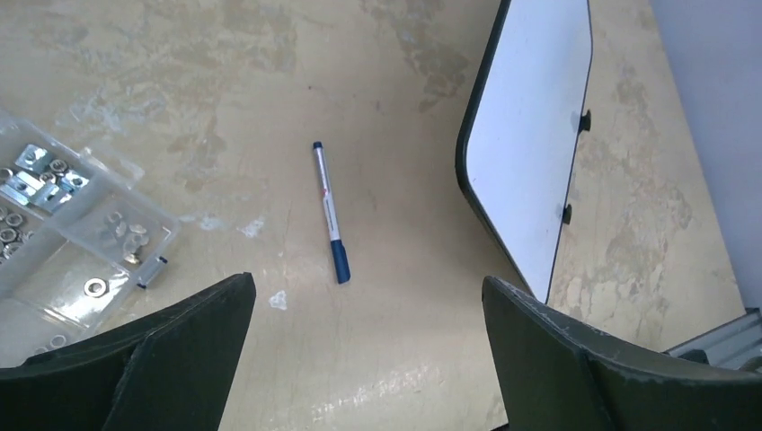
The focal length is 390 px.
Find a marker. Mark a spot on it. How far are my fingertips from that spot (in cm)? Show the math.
Where the fingertips would meet: pixel (366, 282), depth ≈ 14.8 cm
Marker: pixel (337, 247), depth ≈ 37.1 cm
Forward = object depth − fingertip depth = 37.1 − 14.8 = 22.3 cm
Right of the fingertips ≈ -4.0 cm
Down from the fingertips ≈ 0.3 cm
Total distance = √(forward² + right² + down²) = √(22.3² + (-4.0)² + 0.3²) = 22.7 cm
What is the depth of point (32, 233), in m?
0.263
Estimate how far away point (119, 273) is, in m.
0.288
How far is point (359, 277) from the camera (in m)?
0.382
